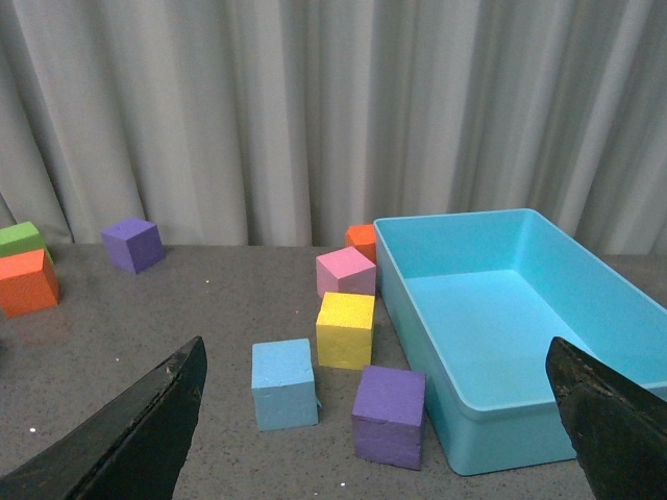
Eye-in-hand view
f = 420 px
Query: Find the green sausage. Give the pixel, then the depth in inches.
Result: I can't see the green sausage here.
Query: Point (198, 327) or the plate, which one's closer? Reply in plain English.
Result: This image doesn't seem to have a plate in it.
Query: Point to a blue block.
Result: (283, 382)
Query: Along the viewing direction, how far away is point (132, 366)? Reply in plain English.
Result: In camera coordinates, point (132, 366) has a depth of 18.8in.
